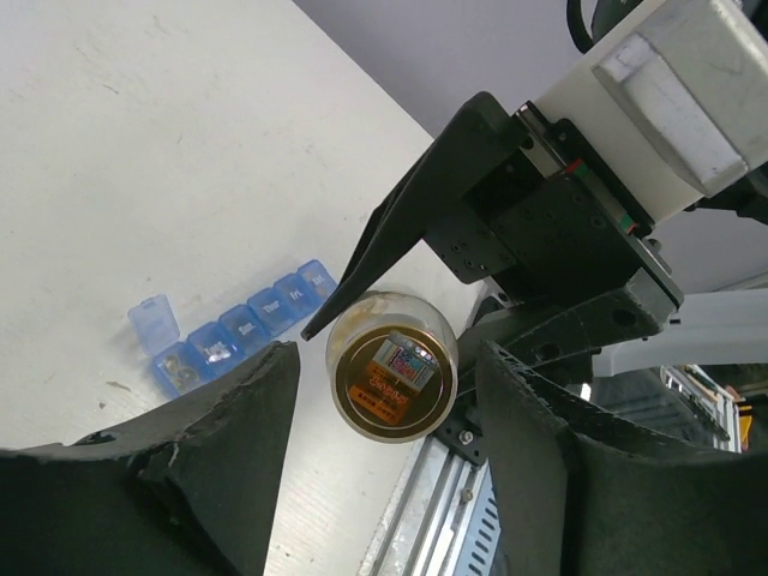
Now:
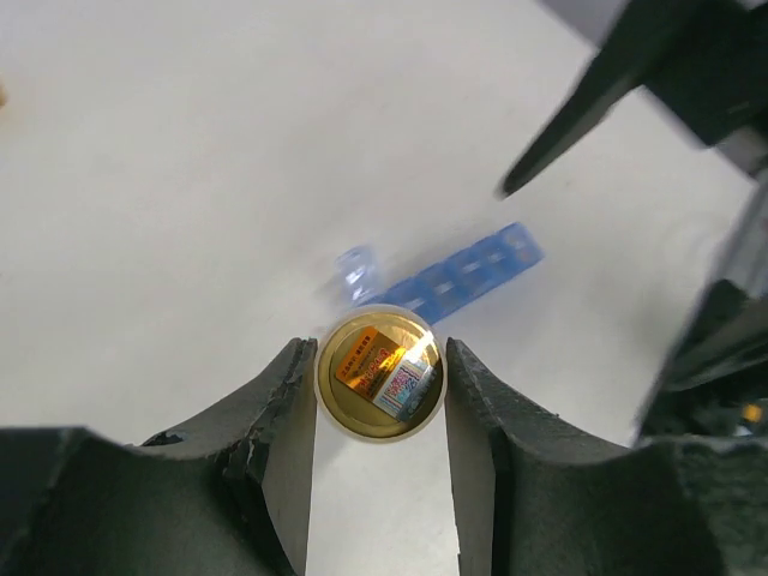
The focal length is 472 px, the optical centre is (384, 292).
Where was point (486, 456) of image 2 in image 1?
on the gripper
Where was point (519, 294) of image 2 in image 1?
hidden
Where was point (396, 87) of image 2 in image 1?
[191, 121]
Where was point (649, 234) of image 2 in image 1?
[430, 262]
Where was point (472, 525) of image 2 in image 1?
on the gripper
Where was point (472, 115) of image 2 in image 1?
[270, 153]
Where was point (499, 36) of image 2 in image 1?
[296, 75]
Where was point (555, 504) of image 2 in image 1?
on the gripper
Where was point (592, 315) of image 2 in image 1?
hidden
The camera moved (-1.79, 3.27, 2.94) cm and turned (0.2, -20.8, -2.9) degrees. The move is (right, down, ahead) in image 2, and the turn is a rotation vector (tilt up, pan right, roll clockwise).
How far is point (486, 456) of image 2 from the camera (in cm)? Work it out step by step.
Match in image 1: it moves with the camera, so can't triangulate
Depth by eye: about 7.2 cm
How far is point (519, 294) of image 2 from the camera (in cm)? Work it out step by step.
Match in image 1: hidden, so can't triangulate
Depth by eye: about 40.2 cm
